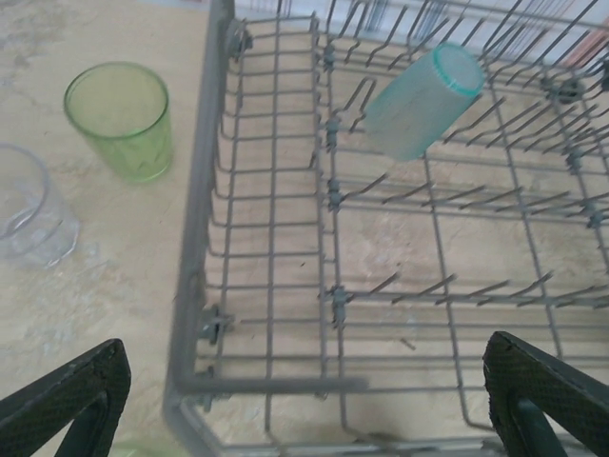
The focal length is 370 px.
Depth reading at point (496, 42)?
approximately 0.551 meters
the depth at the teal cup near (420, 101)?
approximately 0.340 meters
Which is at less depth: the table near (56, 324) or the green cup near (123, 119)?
the table
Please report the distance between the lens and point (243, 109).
approximately 0.443 meters
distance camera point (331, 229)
approximately 0.401 meters
